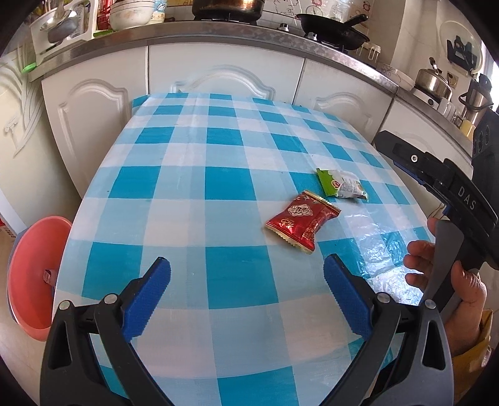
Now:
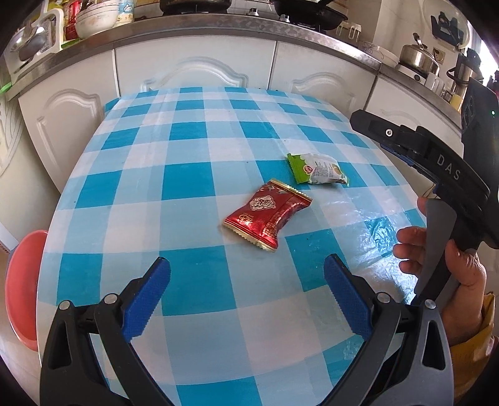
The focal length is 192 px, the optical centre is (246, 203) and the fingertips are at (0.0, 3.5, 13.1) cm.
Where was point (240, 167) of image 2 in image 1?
[276, 176]
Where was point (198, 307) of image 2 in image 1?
[243, 301]
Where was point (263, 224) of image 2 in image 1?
[303, 228]
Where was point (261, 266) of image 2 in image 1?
[300, 266]
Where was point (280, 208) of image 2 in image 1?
[317, 216]
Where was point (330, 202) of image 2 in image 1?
[353, 214]
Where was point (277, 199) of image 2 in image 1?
[313, 208]
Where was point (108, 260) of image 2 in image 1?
[149, 253]
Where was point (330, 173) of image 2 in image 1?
[354, 189]
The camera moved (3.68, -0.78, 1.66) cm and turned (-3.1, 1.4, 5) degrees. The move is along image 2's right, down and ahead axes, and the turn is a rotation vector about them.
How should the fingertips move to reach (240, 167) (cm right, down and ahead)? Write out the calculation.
Match in image 1: (276, 176)
Lens distortion: small
With the camera's turn undone = (276, 176) rotated by (3.1, -1.4, -5) degrees = (269, 163)
Shift in x = 269 − 240 = 29 px
Pixels from centre = 269 − 246 = 23 px
Depth = (focal length × move right − pixels from centre × move ahead) ÷ shift = (192 × 3.68 − 23 × 1.66) ÷ 29 = (706.56 − 38.18) ÷ 29 = 668.38 ÷ 29 = 23.0 cm
Right of the camera ≈ -0.8 cm
Down from the camera ≈ -4.5 cm
From the fingertips = (right, down, depth) − fingertips = (-0.8, -4.5, 23.0) − (0.0, 3.5, 13.1) = (-0.8, -8.0, 9.9) cm
Is that point where the fingertips would close? no
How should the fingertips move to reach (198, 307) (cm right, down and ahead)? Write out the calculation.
Match in image 1: (243, 301)
Lens distortion: too large to triangulate
Depth by eye ≈ 12.5 cm
Right of the camera ≈ -3.6 cm
Down from the camera ≈ 7.8 cm
From the fingertips = (right, down, depth) − fingertips = (-3.6, 7.8, 12.5) − (0.0, 3.5, 13.1) = (-3.6, 4.3, -0.6) cm
Is that point where the fingertips would close? no
